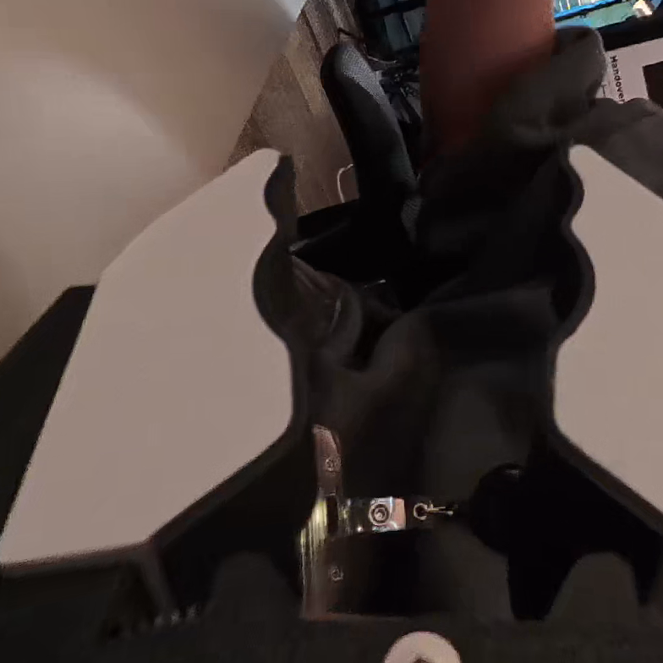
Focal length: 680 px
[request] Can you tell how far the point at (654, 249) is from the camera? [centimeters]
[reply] 9.1
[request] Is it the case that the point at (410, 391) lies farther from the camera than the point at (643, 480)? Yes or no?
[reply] Yes
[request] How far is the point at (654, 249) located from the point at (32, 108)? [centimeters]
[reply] 14.6
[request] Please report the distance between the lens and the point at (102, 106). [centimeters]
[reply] 19.2
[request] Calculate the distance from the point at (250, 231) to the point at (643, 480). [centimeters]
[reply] 6.3
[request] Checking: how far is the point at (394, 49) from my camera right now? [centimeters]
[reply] 387.2
